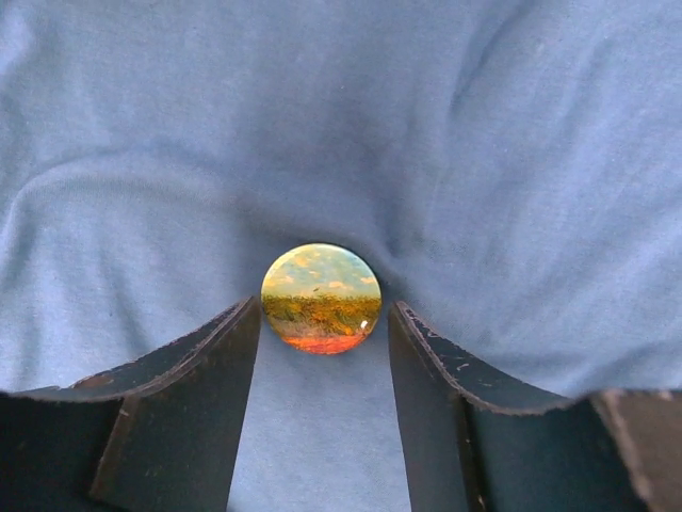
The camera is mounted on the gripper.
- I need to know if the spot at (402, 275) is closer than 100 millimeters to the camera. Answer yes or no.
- no
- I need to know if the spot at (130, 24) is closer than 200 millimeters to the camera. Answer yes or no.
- yes
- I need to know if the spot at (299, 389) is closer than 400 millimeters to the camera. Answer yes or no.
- yes
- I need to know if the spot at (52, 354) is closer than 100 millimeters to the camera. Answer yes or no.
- no
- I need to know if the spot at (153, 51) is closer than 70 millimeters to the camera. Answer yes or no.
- no
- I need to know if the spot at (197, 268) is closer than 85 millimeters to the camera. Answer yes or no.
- no
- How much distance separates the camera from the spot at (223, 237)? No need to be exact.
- approximately 148 millimeters
